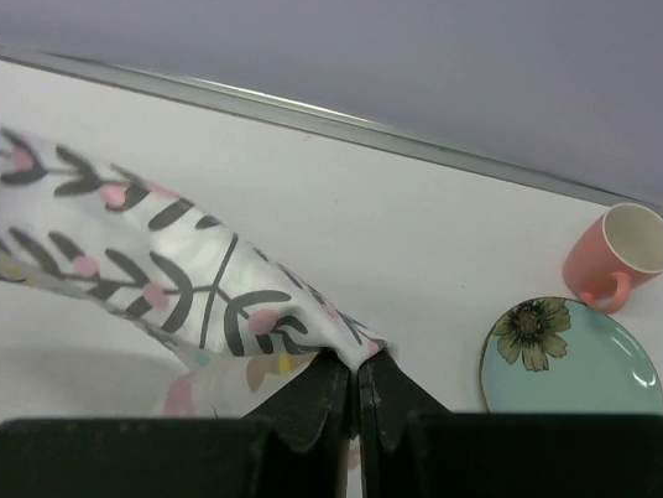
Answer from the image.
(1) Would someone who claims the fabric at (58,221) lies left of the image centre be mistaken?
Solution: No.
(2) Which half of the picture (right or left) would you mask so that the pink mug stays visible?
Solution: Left.
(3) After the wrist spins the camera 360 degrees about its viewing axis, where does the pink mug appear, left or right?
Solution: Right.
